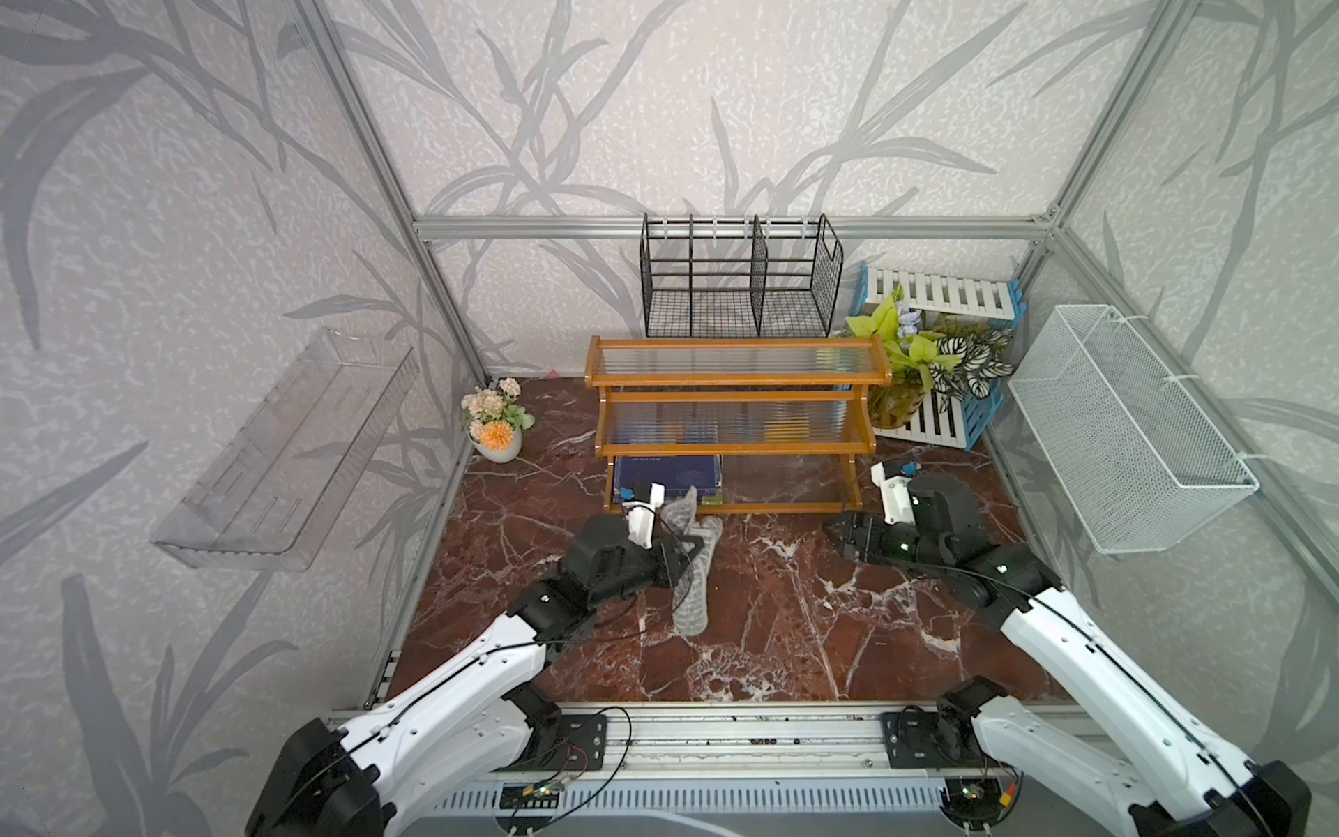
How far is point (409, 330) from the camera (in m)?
0.992
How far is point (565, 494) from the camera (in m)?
1.036
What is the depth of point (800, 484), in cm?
104.2
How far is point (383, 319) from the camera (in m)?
0.912
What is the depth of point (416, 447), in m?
1.012
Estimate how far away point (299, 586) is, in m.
0.724
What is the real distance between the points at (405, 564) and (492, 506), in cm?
18.2
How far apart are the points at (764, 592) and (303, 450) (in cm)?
74.6
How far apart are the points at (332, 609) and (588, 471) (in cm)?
46.6
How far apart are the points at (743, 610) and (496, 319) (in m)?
0.810
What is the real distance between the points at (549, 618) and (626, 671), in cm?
30.9
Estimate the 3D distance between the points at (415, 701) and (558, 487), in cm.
59.3
